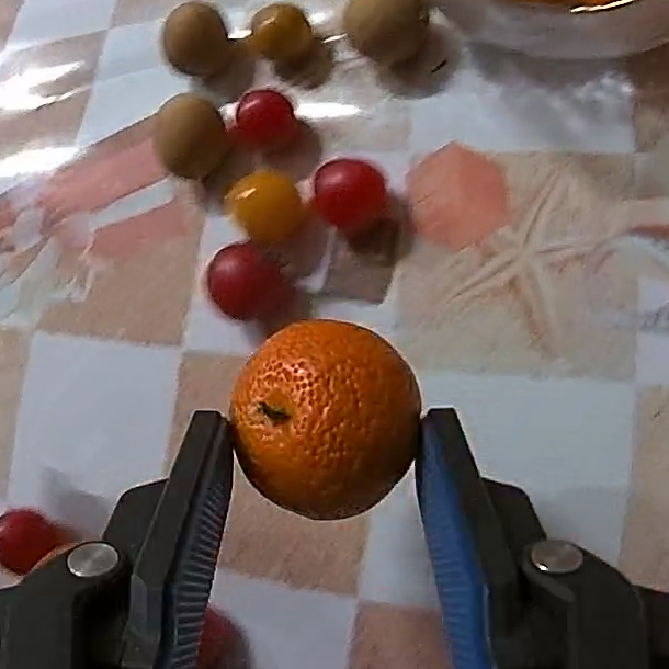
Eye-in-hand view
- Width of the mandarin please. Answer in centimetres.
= 3.4
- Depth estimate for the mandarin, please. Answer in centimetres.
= 10.7
